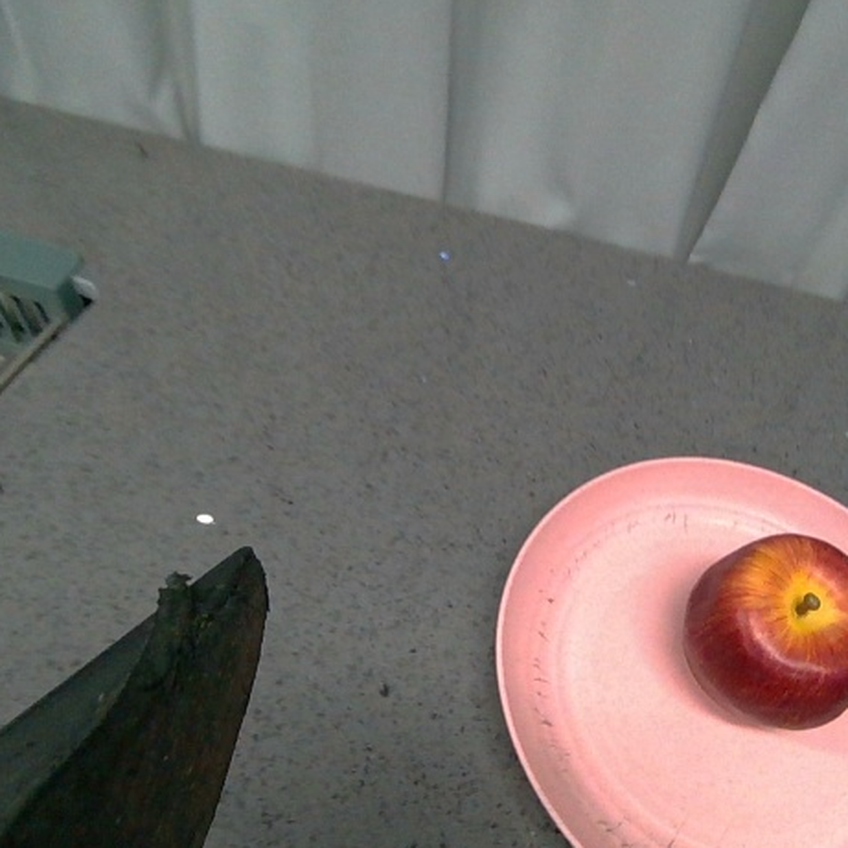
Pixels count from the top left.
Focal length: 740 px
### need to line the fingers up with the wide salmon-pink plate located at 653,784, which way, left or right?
right

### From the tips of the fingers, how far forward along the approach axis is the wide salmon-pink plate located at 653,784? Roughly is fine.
0.12 m

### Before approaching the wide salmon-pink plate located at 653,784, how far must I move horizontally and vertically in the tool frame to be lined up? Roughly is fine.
right: 0.06 m, then down: 0.21 m

